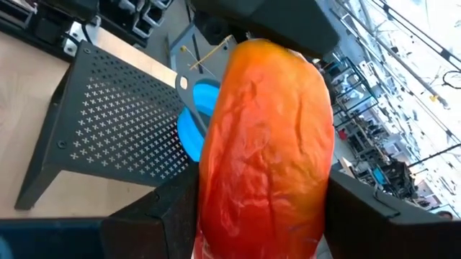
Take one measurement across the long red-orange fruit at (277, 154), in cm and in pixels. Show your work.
Real size ≈ 4.7 cm
Edges: (204, 146), (330, 161)
Apparent size = √((330 - 204)² + (161 - 146)²) = 127 px
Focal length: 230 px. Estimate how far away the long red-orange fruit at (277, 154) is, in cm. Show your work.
Distance from the camera = focal length · real size / apparent size = 230 · 4.7 / 127 = 8.5 cm
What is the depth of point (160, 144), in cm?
35.6
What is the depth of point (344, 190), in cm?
7.5
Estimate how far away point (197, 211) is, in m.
0.09
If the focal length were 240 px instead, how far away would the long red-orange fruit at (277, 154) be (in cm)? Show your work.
Distance from the camera = focal length · real size / apparent size = 240 · 4.7 / 127 = 8.9 cm
